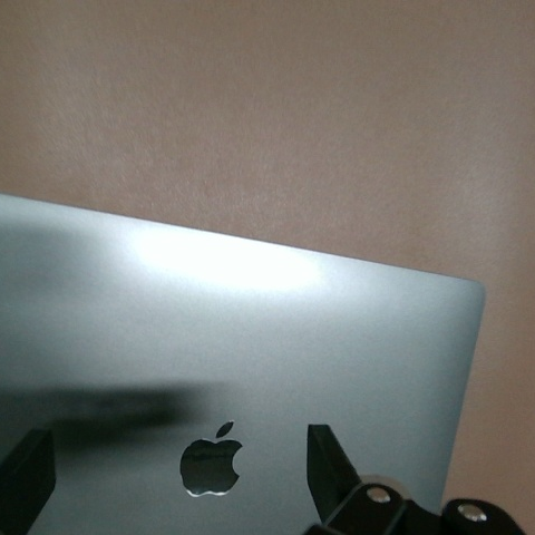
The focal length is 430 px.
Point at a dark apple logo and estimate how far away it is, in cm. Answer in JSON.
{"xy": [207, 461], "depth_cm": 20.4}
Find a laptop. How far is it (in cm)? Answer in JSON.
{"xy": [9, 314], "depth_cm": 17.1}
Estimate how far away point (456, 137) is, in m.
0.24
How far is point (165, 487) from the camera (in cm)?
19.9
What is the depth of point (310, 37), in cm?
20.4
